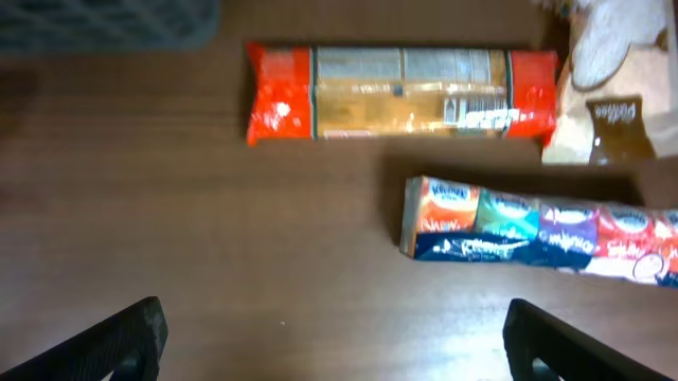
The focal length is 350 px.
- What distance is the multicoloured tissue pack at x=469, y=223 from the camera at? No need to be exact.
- The multicoloured tissue pack at x=469, y=223 sits about 29 centimetres away.
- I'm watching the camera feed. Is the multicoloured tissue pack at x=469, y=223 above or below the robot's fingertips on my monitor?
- The multicoloured tissue pack at x=469, y=223 appears above the robot's fingertips in the picture.
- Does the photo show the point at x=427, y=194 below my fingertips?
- No.
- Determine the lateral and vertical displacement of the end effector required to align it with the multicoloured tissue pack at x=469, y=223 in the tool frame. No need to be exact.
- To line the gripper up with the multicoloured tissue pack at x=469, y=223 in its own frame, it should move 11 centimetres to the right and 7 centimetres down.
